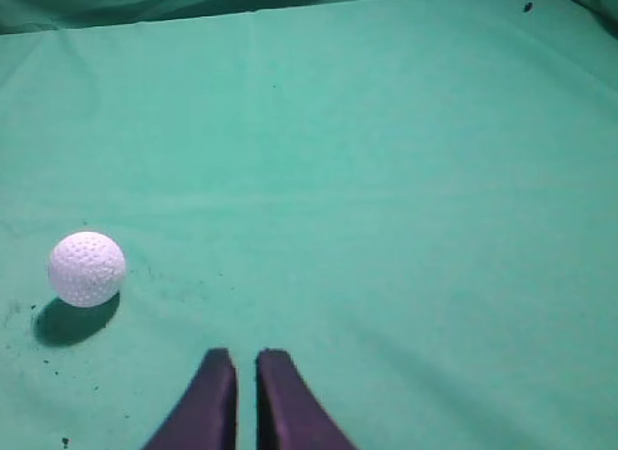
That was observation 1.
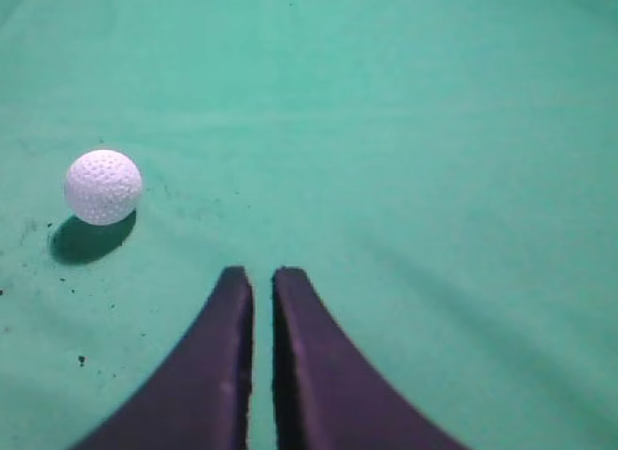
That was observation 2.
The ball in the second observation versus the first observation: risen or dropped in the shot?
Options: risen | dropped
risen
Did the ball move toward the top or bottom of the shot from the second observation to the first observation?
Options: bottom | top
bottom
